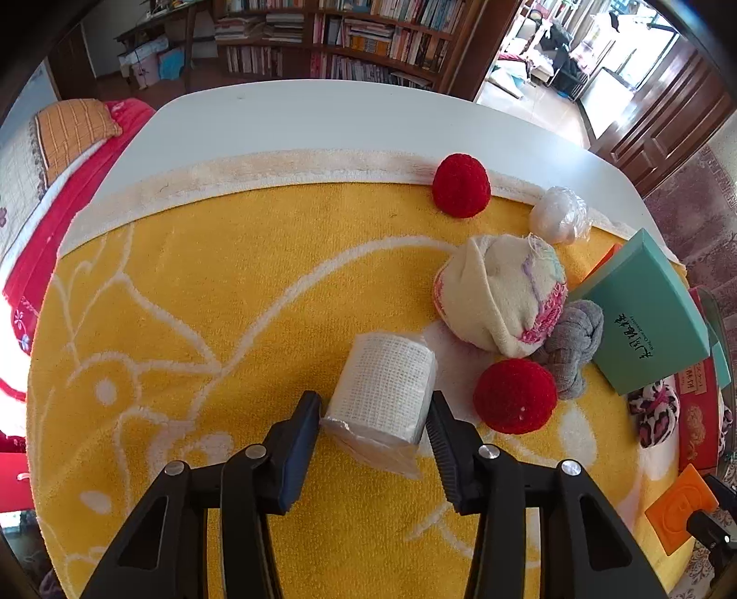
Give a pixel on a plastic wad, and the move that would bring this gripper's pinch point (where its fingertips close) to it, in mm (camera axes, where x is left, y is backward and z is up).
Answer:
(558, 214), offset (-127, -24, 110)

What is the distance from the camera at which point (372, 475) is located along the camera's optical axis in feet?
0.383

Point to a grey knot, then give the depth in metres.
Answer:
[571,346], 0.117 metres

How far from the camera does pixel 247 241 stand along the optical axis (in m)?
0.146

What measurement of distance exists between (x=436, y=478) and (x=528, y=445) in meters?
0.057

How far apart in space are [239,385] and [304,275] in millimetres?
65

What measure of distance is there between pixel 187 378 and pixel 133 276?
0.264 ft

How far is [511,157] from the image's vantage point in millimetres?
230

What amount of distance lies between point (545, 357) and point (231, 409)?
0.160 meters

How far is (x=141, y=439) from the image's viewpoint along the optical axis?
0.100 m

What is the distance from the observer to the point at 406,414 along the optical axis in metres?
0.099

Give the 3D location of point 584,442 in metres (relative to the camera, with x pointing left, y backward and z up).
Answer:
(-0.138, -0.136, -0.077)

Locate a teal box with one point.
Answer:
(645, 318)

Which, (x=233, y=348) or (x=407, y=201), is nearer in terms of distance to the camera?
(x=233, y=348)

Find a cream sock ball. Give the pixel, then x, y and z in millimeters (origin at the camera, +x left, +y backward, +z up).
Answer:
(502,295), at (-57, -115, 13)

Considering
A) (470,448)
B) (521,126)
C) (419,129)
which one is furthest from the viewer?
(521,126)

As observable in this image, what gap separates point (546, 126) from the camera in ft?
5.607

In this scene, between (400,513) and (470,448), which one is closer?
(470,448)

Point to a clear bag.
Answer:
(385, 392)

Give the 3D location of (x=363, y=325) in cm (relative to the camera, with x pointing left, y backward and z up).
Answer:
(0.5, -14.1, 0.0)

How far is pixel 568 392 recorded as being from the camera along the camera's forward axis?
12.3cm

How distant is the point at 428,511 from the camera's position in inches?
4.46
